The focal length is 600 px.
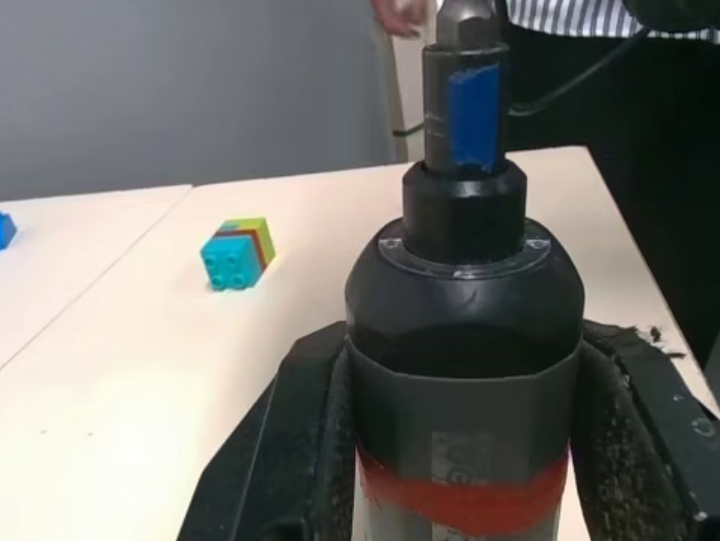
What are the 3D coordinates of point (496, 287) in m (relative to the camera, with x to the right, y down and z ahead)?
(0.017, 0.002, 0.072)

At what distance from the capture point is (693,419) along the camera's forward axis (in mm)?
63

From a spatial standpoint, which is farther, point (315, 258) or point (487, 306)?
point (315, 258)

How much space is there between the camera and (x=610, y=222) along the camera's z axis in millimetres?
431

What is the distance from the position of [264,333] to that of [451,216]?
30.6 centimetres

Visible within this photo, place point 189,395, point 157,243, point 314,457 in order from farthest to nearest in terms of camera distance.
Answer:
point 157,243
point 189,395
point 314,457

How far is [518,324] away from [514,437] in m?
0.016

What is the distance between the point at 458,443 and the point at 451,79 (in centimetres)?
4.6

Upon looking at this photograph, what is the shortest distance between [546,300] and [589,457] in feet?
0.085

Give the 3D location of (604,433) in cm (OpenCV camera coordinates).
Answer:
(3.2, 2.1, 7.4)

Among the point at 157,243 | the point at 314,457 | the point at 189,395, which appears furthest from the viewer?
the point at 157,243

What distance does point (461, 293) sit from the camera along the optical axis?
7.2 centimetres

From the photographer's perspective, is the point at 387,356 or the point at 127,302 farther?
the point at 127,302

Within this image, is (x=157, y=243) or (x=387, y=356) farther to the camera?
(x=157, y=243)

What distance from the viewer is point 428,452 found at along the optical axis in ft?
0.257

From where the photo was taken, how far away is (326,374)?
0.252ft

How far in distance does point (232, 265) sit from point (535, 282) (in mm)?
354

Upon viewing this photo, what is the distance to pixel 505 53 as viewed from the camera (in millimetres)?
71

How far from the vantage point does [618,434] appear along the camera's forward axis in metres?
0.069

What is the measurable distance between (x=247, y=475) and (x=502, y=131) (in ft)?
0.164

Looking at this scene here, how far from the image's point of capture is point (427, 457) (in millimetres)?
79

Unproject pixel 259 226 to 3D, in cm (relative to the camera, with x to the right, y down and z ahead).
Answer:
(-7.0, -3.0, 42.9)

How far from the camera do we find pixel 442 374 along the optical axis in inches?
2.90
